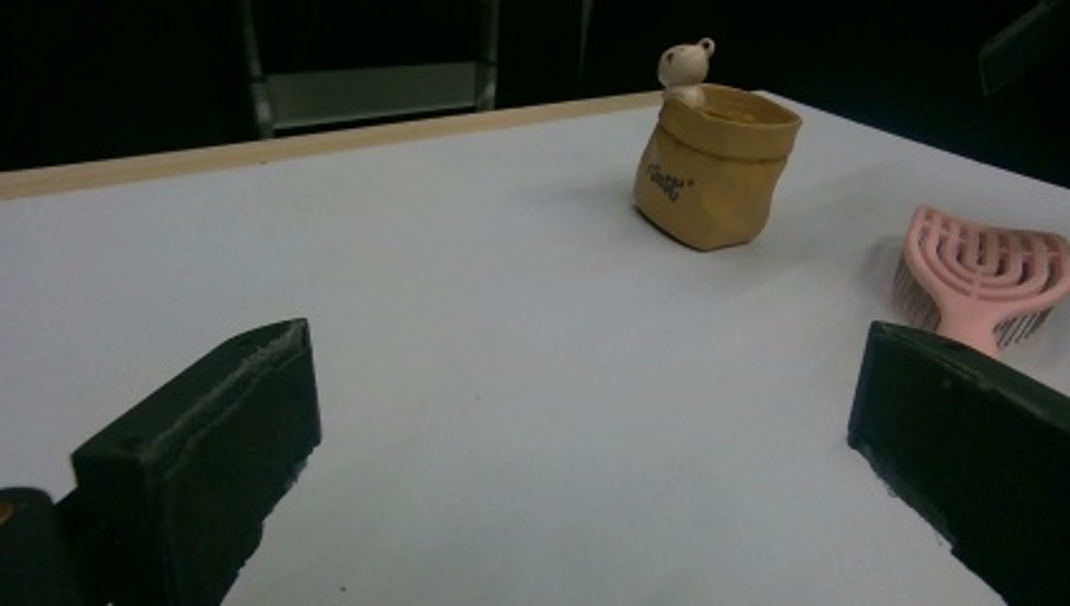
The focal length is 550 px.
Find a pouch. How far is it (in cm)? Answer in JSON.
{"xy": [712, 178], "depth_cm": 30.1}
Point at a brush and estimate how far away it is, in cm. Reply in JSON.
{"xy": [977, 271], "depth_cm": 27.8}
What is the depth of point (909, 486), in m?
0.076
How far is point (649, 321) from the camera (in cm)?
26.8
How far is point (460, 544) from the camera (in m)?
0.167
